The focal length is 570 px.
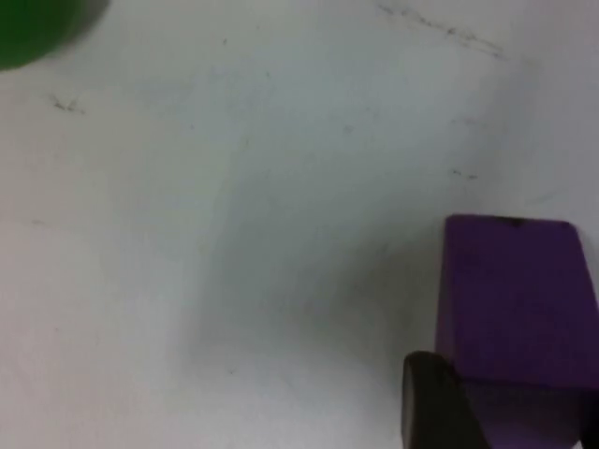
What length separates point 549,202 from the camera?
133 mm

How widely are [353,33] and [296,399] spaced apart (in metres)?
0.089

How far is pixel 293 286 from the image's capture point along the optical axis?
0.452ft

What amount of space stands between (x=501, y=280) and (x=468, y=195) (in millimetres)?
23

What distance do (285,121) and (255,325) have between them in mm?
50

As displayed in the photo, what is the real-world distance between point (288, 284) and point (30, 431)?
0.244 feet

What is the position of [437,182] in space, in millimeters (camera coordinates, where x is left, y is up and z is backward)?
(-33, 14, -135)

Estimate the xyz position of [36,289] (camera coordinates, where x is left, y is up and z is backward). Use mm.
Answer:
(65, -12, -143)

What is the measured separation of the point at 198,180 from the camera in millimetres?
140

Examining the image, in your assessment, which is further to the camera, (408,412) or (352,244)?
(352,244)

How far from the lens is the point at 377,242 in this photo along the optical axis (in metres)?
0.136

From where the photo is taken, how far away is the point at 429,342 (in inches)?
5.31

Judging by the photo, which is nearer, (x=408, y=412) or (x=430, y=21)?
(x=408, y=412)

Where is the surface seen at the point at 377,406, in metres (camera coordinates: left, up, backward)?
(-0.019, -0.039, -0.136)

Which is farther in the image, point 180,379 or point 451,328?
point 180,379

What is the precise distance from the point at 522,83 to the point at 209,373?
3.99 inches

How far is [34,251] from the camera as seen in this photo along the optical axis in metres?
0.144

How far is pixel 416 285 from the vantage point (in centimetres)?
13.5

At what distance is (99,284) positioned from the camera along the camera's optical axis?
0.142 metres

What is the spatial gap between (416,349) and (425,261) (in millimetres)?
21

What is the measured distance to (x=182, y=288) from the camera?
0.140 m
